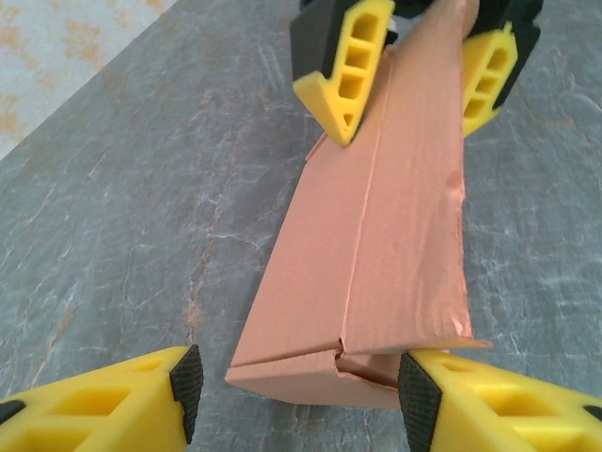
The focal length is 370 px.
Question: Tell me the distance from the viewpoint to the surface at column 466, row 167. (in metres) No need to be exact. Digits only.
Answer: 0.26

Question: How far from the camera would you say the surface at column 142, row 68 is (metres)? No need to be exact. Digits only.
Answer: 0.47

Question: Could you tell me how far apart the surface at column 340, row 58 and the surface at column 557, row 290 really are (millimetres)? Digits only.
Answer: 162

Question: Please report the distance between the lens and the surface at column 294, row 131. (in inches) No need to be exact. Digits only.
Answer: 13

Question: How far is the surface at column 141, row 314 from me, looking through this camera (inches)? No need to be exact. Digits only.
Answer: 10

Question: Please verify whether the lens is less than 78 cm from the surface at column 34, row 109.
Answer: Yep.

